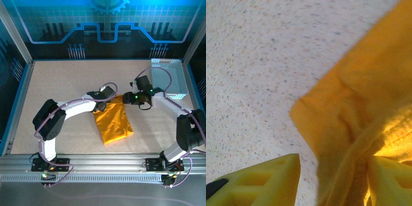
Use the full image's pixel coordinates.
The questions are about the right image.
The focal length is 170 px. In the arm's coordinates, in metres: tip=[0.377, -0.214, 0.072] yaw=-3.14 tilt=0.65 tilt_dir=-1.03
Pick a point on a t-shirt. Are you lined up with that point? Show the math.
T-shirt: pixel (399, 86)
Spot straight below the gripper: (357, 146)
Gap right in the picture ≈ 0.036 m
Gap up in the picture ≈ 0.051 m
Picture right, in the arm's axes = (cos(yaw), sin(yaw)) = (cos(-3.14), sin(-3.14)) = (-1.000, -0.002)
Picture up, in the arm's axes = (-sin(yaw), cos(yaw)) = (0.002, -1.000)
Move = gap right · picture right + gap up · picture up = 0.036 · (-1.000, -0.002) + 0.051 · (0.002, -1.000) = (-0.036, -0.051) m
Target = tip + move = (0.377, -0.214) + (-0.036, -0.051) = (0.341, -0.265) m
Distance to move = √((-0.036)² + (-0.051)²) = 0.062 m
Lined up (within 0.02 m)? 0.062 ≥ 0.02, so no
